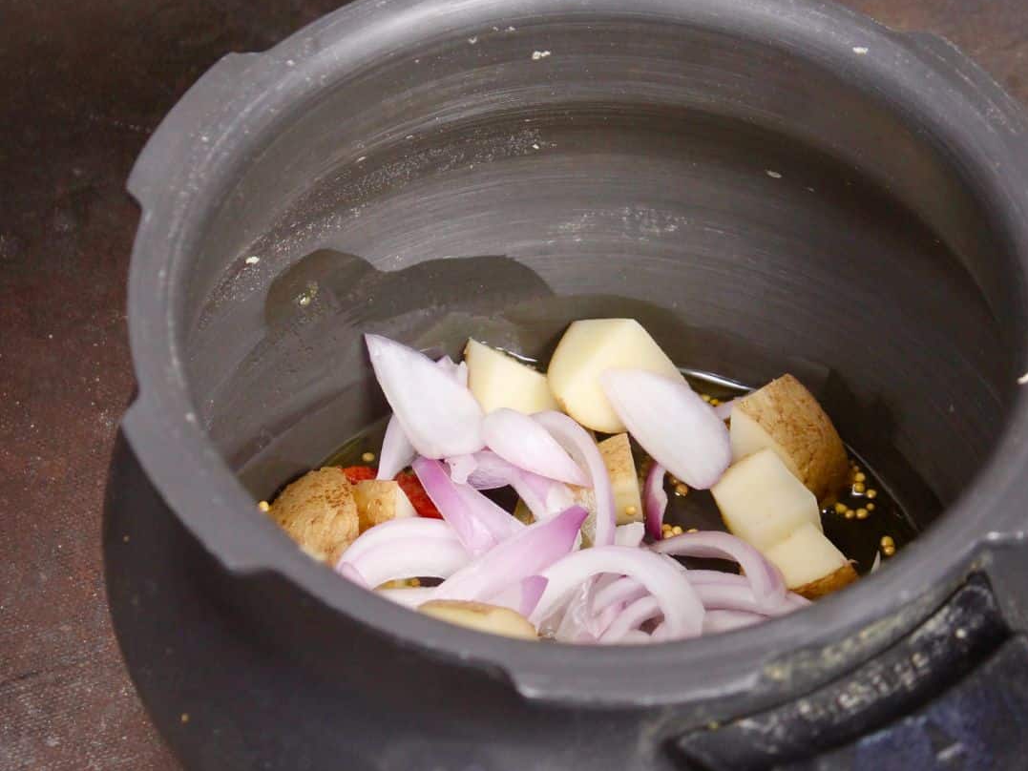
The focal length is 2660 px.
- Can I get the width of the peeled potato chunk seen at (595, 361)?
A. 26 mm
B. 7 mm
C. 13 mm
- A. 26 mm
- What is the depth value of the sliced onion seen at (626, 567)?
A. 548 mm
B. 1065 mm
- A. 548 mm
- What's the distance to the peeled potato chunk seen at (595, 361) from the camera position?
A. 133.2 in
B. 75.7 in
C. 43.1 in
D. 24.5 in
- D. 24.5 in
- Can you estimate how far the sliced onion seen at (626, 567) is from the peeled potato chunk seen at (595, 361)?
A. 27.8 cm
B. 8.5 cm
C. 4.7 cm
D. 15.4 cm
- B. 8.5 cm
